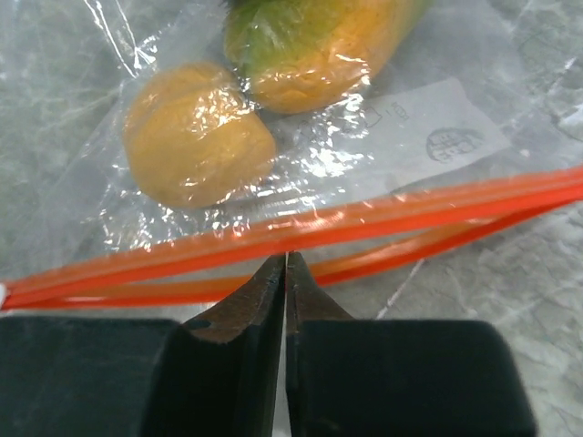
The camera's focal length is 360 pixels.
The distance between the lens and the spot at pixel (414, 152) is 182 mm.
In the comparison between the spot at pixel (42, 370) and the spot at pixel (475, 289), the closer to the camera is the spot at pixel (42, 370).
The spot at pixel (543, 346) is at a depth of 164 mm.
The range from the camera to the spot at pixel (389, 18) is 154 mm.
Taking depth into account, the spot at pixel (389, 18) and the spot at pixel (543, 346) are 164 mm apart.
